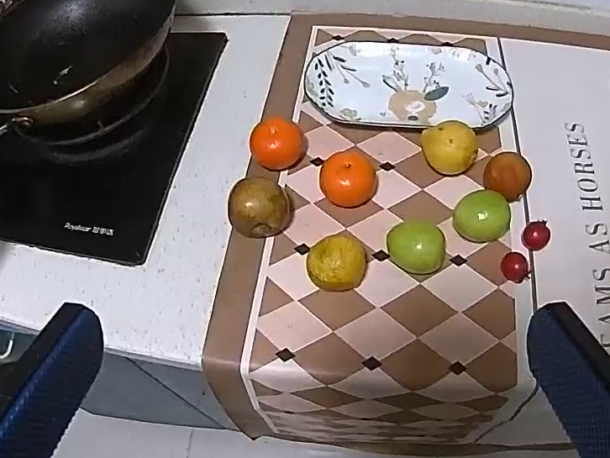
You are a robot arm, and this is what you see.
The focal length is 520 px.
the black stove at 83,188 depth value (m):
0.611
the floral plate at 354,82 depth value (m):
0.697
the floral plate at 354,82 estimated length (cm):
28.1
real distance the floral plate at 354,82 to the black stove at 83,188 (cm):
38.6
